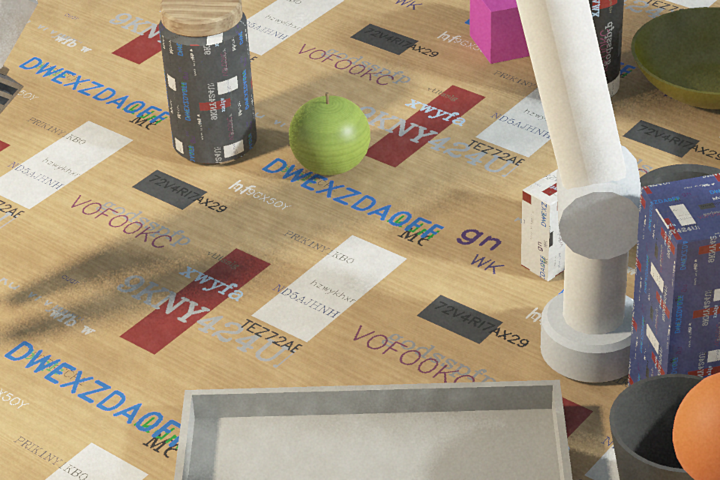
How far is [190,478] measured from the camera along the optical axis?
1.226m

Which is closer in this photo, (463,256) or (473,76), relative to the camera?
(463,256)

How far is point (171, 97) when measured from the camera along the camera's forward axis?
150.4cm

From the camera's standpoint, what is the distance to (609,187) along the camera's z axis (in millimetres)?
1199

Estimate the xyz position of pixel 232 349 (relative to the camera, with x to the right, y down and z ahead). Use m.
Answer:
(-0.094, 0.081, 1.337)

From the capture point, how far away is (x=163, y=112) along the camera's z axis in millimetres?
1601

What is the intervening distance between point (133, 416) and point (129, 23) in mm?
560

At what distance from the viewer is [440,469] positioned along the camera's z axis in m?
1.223

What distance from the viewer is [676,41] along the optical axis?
1.630 m

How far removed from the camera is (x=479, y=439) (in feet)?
4.086

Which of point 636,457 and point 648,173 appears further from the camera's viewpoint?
point 648,173

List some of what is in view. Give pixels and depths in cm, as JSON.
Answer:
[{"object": "cube", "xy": [498, 29], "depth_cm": 162.6}]

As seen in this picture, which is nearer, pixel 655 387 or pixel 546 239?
pixel 655 387

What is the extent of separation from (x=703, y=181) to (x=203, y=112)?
0.474m

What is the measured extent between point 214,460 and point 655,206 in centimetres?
34.5

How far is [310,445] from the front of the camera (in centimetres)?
124.7

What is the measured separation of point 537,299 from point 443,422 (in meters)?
0.157

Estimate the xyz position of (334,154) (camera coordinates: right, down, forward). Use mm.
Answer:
(-20, -70, 1476)
